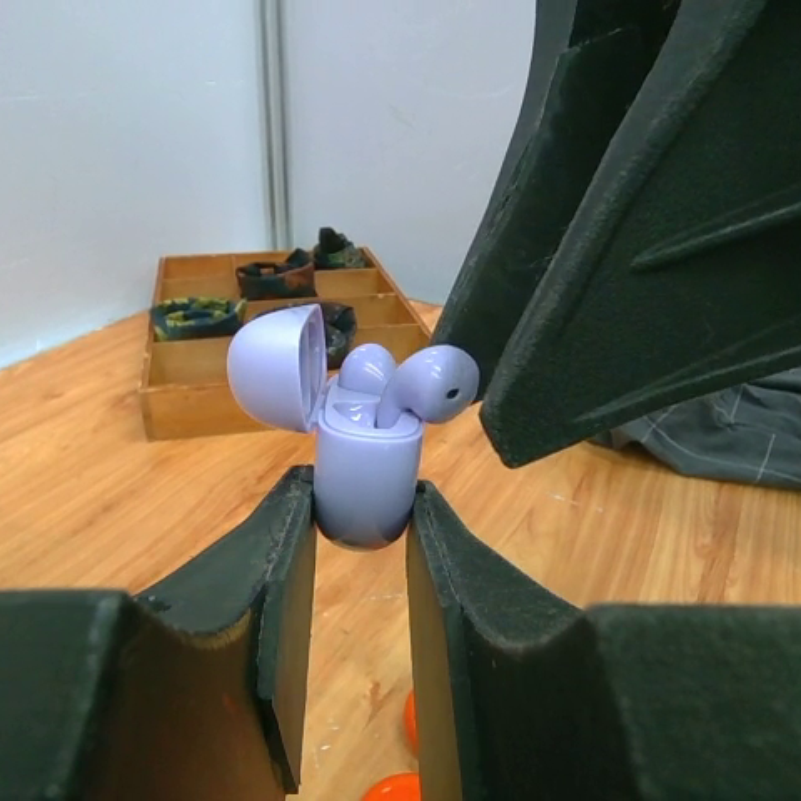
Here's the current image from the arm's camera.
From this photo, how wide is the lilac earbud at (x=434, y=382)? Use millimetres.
19mm.
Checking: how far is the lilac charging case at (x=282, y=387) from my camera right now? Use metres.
0.12m.
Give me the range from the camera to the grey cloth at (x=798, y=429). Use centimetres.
51cm.
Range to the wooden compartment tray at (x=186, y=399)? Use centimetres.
52cm.
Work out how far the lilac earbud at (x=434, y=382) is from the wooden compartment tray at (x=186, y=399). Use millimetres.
431mm.
